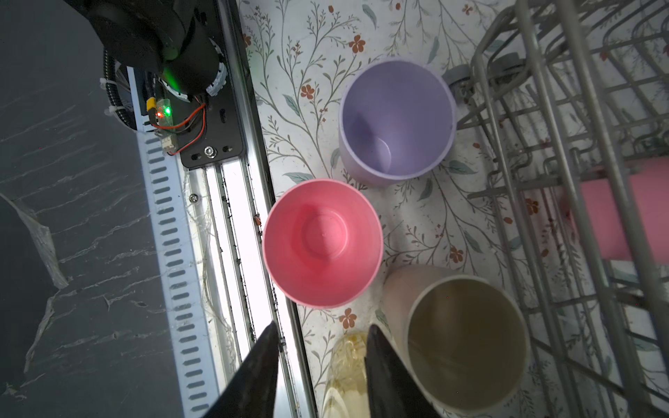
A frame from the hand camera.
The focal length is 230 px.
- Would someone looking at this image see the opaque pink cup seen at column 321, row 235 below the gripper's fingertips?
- no
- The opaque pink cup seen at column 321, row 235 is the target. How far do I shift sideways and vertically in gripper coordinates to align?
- right 0.1 inches, then down 2.2 inches
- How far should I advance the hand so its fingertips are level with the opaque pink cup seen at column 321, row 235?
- 5.9 inches
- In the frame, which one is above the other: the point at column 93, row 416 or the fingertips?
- the fingertips
